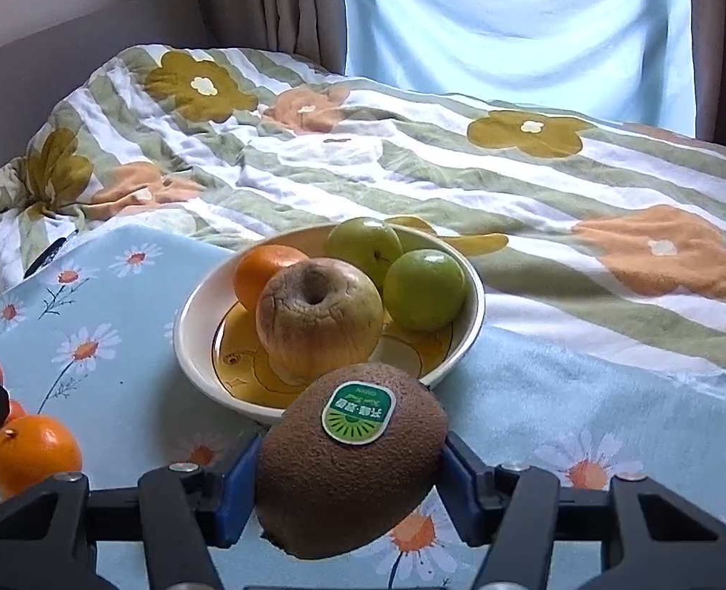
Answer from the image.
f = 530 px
* **point-to-point distance the point at [79, 219]–the flowered quilt seen at [554, 184]:** 94 cm
* **point-to-point distance the brown kiwi seen at [350, 460]–the wrinkled apple seen at [318, 317]:** 17 cm
* **point-to-point distance the cream bowl seen at [189, 335]–the point at [329, 497]:** 25 cm
